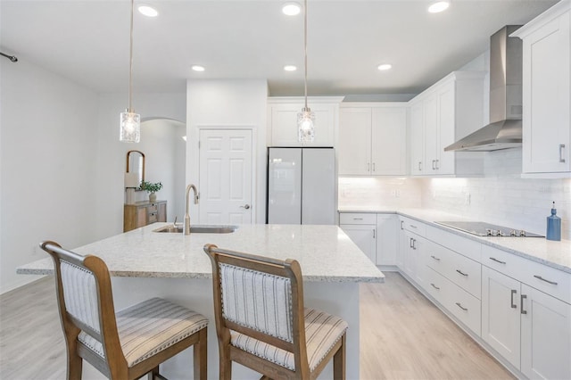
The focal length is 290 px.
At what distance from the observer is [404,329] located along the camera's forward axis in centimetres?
259

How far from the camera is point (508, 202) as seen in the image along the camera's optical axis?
110 inches

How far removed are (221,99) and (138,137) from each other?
2072 mm

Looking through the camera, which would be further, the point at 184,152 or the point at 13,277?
the point at 184,152

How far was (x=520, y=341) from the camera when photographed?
6.06ft

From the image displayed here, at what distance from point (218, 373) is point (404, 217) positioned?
3039mm

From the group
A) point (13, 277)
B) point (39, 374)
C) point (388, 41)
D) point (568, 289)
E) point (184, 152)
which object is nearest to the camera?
point (568, 289)

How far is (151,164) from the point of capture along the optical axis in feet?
21.4

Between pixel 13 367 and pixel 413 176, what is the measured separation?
14.8ft

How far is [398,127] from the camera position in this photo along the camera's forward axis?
4324mm

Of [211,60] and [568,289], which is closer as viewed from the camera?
[568,289]

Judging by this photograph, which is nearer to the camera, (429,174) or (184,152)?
(429,174)

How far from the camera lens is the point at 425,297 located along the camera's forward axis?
3.32 meters

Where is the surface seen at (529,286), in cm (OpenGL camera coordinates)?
(148, -59, -177)

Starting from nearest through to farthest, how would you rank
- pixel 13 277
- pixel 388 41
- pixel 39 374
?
pixel 39 374
pixel 388 41
pixel 13 277

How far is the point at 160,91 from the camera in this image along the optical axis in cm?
462

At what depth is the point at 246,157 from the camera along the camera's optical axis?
3992 millimetres

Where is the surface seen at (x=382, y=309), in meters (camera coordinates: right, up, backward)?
(0.99, -1.23, -2.99)

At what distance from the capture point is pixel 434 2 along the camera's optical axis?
2.26m

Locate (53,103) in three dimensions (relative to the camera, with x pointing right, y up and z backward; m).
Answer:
(-3.10, 1.16, -3.89)

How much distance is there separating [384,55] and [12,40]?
3891mm

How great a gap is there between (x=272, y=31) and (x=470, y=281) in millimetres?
2762

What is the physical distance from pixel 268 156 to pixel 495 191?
265cm
